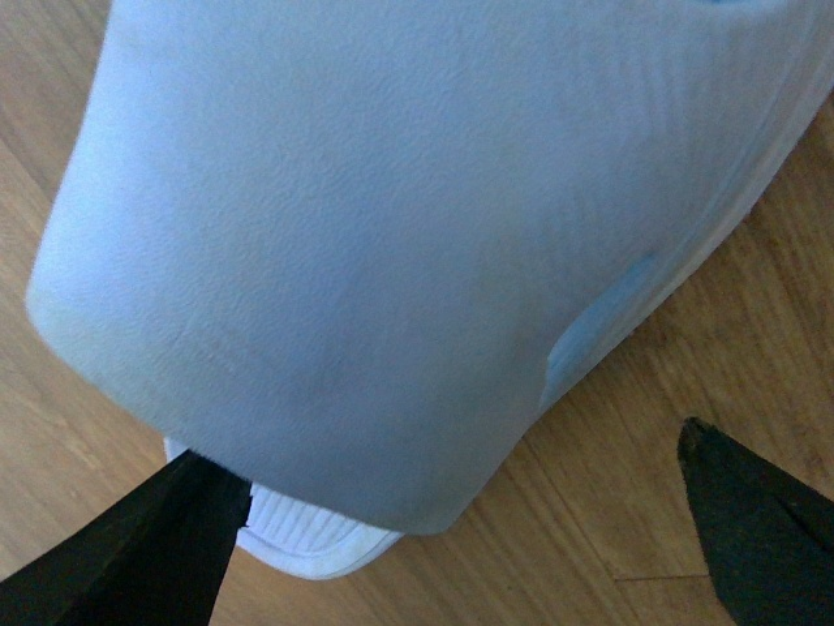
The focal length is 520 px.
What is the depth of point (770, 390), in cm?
10.0
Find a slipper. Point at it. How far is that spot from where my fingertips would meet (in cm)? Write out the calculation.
Where the fingertips would meet: at (462, 430), depth: about 10.2 cm
Slipper: at (391, 236), depth: about 6.0 cm
Forward = object depth - fingertip depth = 6.0 - 10.2 = -4.2 cm
Right of the fingertips: about -1.2 cm
Down from the fingertips: about -3.1 cm
Straight-line distance = sqrt(forward^2 + right^2 + down^2) = sqrt((-4.2)^2 + (-1.2)^2 + (-3.1)^2) = 5.4 cm
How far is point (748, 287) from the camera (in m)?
0.09
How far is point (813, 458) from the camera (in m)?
0.10
